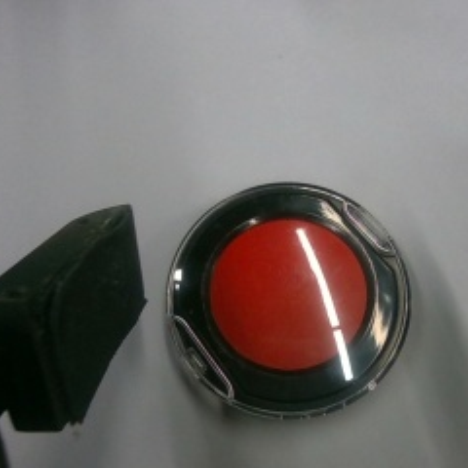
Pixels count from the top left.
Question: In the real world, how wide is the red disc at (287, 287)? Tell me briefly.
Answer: Around 0.04 m across.

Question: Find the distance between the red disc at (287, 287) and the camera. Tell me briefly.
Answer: 0.11 m from the camera.

